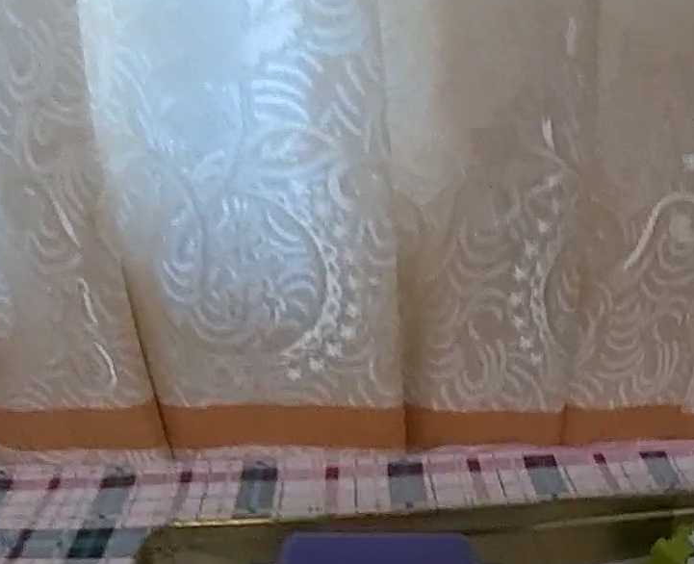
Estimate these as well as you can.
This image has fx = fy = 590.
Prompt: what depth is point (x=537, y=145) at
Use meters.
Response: Around 0.298 m.

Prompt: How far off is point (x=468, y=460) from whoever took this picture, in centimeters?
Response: Around 33.4 cm.

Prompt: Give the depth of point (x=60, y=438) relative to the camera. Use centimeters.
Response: Around 33.4 cm.

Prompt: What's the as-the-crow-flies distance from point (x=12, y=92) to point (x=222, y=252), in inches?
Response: Around 5.7 in.

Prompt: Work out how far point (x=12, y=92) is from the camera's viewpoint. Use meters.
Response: Around 0.257 m.

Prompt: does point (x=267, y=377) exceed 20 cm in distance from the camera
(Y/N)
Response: Y.

